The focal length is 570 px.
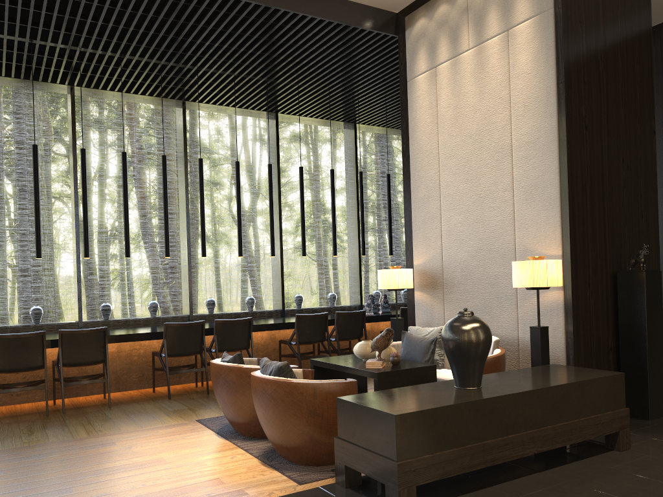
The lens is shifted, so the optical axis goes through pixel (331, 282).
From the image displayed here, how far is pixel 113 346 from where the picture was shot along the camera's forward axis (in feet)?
22.0

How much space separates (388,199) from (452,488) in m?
6.07

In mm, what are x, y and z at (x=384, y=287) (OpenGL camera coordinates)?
(556, -48, -6040)

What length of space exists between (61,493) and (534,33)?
4.94 m

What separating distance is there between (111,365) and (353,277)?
4.61 m

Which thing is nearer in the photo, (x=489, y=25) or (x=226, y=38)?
(x=489, y=25)

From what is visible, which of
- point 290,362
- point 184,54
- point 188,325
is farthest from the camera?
point 290,362

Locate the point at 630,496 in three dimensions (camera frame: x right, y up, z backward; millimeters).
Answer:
(1595, -1141, -3060)

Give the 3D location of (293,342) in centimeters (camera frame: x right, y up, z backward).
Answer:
(-48, -76, -723)

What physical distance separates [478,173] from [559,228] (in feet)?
3.52

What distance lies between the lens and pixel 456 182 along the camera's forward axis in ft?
18.7

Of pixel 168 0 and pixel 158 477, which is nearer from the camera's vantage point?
pixel 158 477

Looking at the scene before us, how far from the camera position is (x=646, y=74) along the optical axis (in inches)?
203

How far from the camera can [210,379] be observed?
287 inches

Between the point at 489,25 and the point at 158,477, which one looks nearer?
the point at 158,477

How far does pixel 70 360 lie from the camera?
5800 millimetres

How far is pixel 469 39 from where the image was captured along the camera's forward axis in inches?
217

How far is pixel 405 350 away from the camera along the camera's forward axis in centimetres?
545

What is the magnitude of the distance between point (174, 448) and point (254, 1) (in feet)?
13.6

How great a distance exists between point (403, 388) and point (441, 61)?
3.74 metres

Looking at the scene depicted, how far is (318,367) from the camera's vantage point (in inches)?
202

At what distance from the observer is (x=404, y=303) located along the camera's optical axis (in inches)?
413

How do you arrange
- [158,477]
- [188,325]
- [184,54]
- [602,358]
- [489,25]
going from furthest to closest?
[184,54], [188,325], [489,25], [602,358], [158,477]
